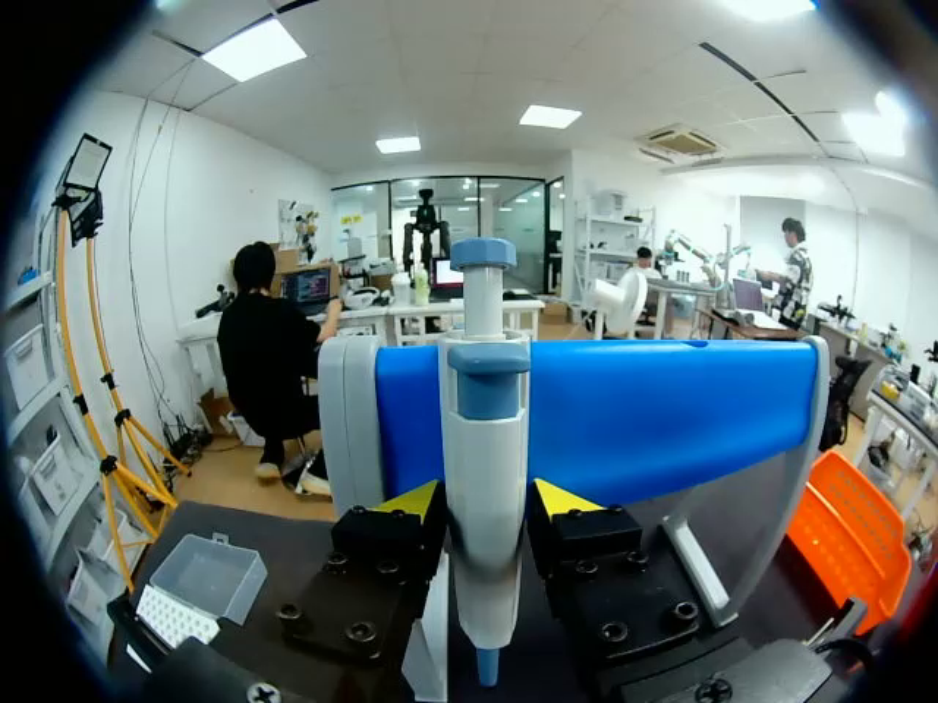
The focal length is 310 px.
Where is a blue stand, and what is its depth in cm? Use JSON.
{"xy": [644, 418], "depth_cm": 10.9}
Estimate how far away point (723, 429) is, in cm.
11.3
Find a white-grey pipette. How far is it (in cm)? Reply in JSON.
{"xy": [485, 441], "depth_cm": 7.6}
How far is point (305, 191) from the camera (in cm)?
355.5
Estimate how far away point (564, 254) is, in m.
4.45
